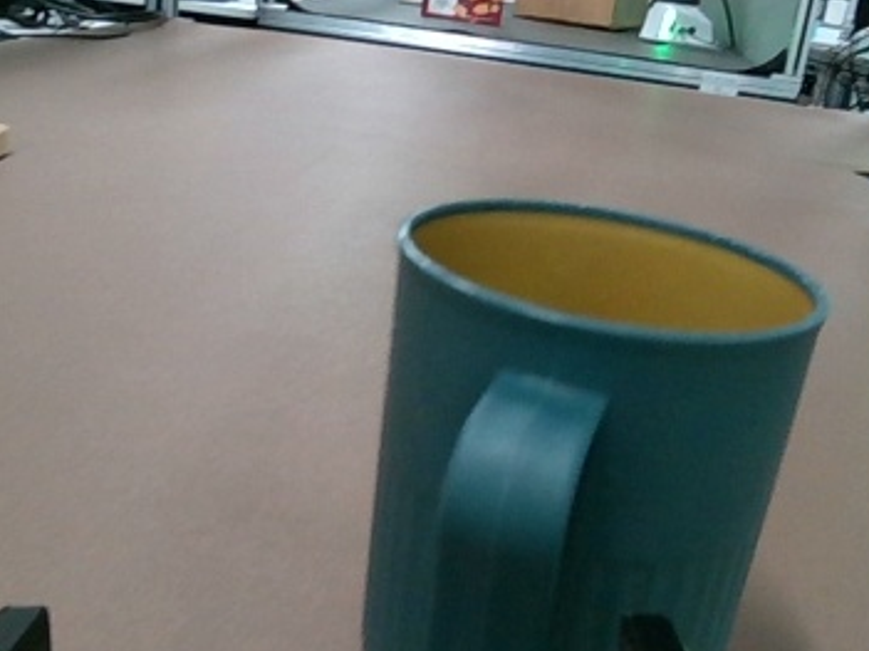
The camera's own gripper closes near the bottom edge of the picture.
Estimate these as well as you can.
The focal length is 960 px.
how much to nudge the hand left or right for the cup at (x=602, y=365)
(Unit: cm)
4.1cm to the right
